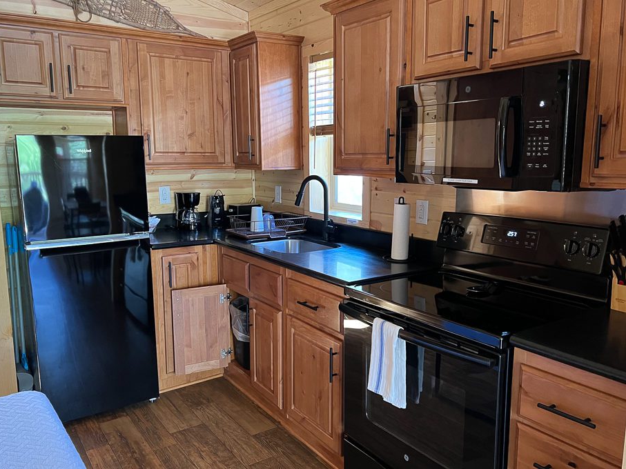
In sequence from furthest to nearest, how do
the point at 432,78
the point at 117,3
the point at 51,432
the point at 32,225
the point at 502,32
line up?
the point at 117,3 → the point at 32,225 → the point at 432,78 → the point at 502,32 → the point at 51,432

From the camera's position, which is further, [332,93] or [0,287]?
[332,93]

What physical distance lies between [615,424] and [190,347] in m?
2.44

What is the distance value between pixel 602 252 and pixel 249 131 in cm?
223

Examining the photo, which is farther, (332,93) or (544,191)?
(332,93)

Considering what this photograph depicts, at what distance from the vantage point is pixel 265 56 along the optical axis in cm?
326

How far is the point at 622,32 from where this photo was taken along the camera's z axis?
154 cm

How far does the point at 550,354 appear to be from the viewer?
1450 millimetres

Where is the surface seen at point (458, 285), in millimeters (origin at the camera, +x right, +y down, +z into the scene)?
(590, 206, 2176)

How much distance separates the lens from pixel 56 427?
146 cm

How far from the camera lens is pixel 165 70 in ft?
10.9

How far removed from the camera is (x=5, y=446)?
1335 mm

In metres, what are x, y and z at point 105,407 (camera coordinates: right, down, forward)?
(-1.18, 0.99, 3.03)

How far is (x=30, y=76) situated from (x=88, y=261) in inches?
42.3

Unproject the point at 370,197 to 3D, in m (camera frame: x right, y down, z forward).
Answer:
(0.32, -0.20, 2.97)

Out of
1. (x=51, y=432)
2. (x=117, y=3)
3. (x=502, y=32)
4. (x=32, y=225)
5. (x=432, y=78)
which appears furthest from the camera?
(x=117, y=3)

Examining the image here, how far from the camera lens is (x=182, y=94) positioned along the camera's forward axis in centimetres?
341

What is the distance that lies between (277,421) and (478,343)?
165 centimetres

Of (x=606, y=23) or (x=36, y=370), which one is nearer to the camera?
(x=606, y=23)

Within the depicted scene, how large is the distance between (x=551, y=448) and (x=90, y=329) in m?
2.39

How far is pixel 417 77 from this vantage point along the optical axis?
86.4 inches

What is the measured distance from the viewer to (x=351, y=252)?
2851mm

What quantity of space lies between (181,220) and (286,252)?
112cm
